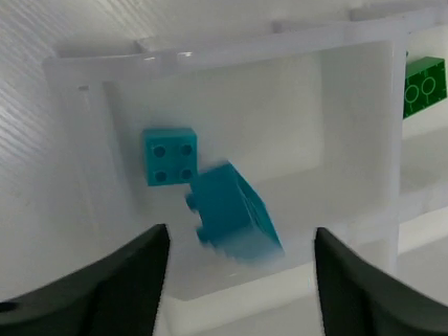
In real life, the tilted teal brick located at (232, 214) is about 63 mm long.
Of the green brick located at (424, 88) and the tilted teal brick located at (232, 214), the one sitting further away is the green brick.
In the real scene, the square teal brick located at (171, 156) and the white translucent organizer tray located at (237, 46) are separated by 91 mm, point to point.
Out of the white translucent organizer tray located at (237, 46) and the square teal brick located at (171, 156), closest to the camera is the white translucent organizer tray.
